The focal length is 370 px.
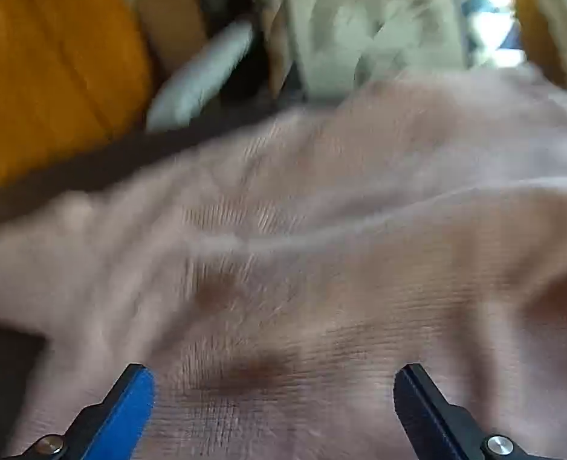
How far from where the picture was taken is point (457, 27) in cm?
53.6

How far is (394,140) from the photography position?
0.707 feet

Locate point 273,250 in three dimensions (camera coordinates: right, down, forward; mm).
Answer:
(-5, 10, 184)

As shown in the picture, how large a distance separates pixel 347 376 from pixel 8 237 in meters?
0.374

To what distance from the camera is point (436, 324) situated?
13.2 cm

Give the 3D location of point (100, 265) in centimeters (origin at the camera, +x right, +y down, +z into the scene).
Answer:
(-12.5, 2.2, 23.0)

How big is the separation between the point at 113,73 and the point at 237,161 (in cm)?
105.4

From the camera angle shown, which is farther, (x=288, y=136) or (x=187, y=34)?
(x=187, y=34)

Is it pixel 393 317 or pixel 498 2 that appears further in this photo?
pixel 498 2

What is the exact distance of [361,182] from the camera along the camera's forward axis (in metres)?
0.200

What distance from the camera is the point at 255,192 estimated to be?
22.6 cm

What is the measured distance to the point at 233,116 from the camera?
0.365m

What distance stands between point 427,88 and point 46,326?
12.77 inches

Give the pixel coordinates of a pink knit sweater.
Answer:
[338,259]

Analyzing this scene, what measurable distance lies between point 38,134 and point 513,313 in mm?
1052

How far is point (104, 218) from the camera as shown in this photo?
0.880 feet

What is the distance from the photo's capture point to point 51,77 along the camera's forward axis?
82.5 centimetres

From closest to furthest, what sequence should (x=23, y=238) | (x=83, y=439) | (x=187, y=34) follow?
(x=83, y=439) < (x=23, y=238) < (x=187, y=34)
